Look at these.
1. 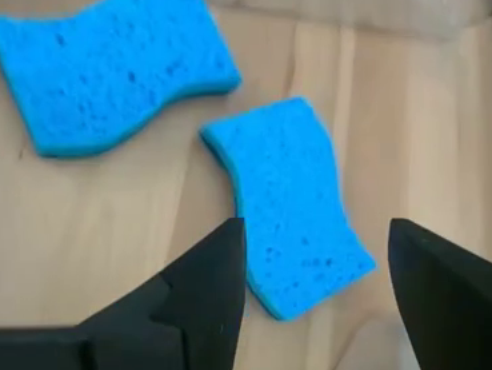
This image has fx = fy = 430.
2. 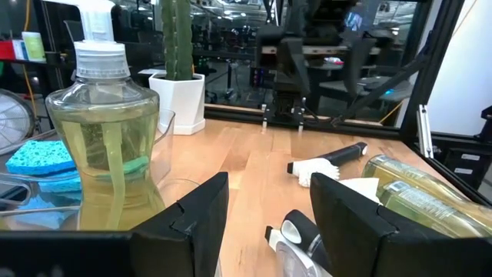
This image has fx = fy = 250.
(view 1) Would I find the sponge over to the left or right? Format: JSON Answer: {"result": "left"}
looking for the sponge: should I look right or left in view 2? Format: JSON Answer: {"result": "left"}
